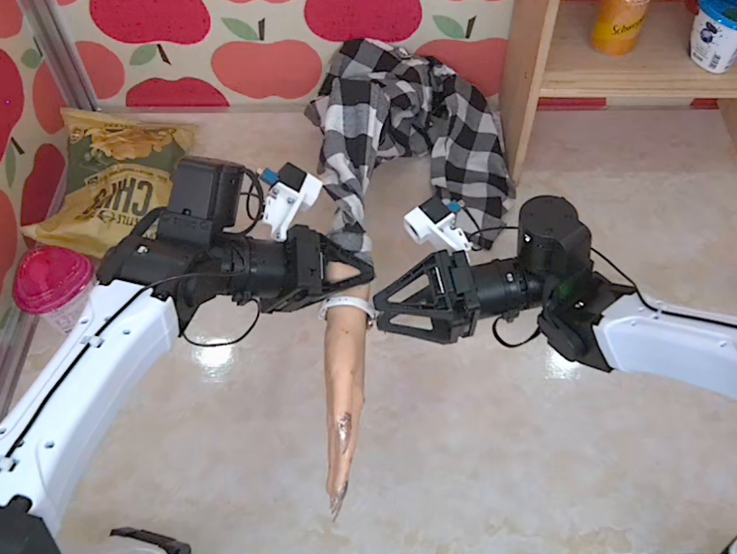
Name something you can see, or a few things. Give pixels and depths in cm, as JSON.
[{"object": "orange soda can", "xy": [620, 14], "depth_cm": 94.2}, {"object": "pink lid container", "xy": [45, 277], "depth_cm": 90.7}, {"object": "wooden two-tier shelf", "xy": [715, 11], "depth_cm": 91.8}]
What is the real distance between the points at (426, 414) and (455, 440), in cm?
4.8
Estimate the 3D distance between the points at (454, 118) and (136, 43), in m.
0.54
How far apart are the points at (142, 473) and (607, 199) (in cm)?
76.6
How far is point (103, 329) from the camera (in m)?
0.52
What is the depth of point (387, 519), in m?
0.82
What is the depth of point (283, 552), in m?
0.80
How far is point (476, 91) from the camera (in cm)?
118.8
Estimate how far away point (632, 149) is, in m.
1.19
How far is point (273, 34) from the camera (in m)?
1.17
